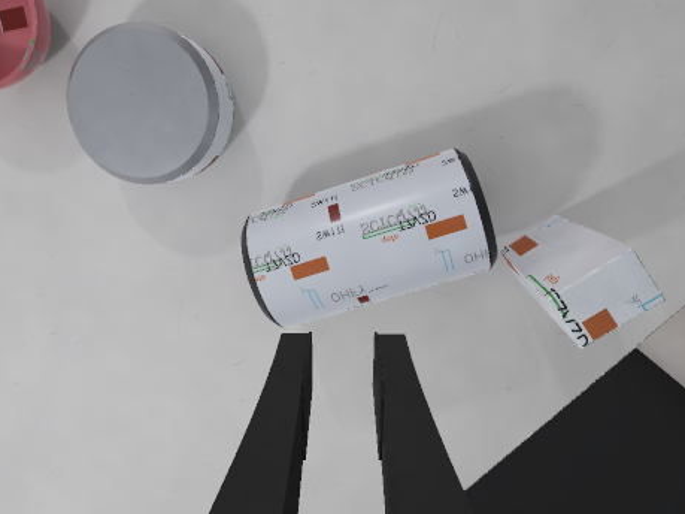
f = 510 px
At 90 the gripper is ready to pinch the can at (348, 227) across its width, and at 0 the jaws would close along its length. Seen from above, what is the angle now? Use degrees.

19 deg

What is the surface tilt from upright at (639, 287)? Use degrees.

90 deg

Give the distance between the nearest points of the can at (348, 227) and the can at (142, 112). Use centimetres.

4.0 centimeters

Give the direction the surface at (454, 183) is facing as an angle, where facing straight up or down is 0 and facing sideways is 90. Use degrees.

35 deg

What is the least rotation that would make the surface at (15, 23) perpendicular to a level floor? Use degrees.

90 deg

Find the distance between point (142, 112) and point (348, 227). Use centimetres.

12.9 centimeters

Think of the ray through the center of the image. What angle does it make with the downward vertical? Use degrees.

13 deg

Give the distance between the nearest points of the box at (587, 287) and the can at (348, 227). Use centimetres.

0.9 centimeters

